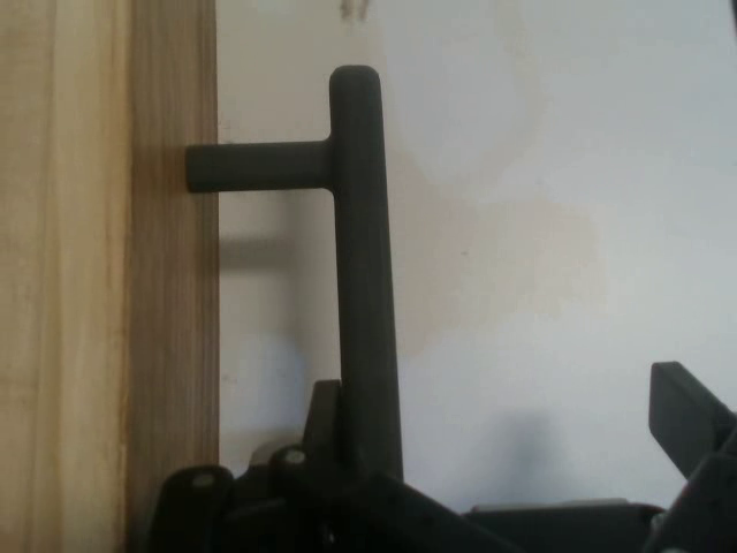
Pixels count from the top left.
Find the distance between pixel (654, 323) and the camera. approx. 10.4 inches
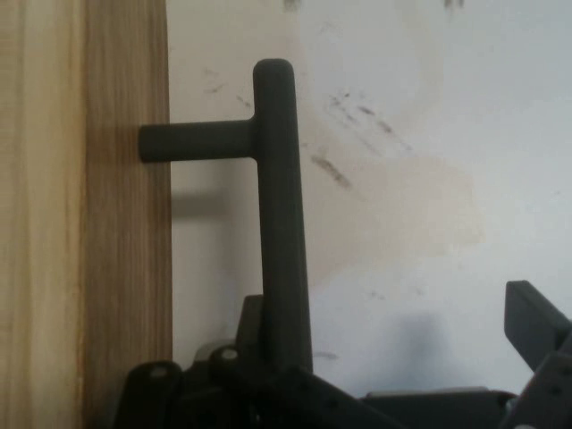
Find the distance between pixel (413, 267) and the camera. approx. 9.9 inches
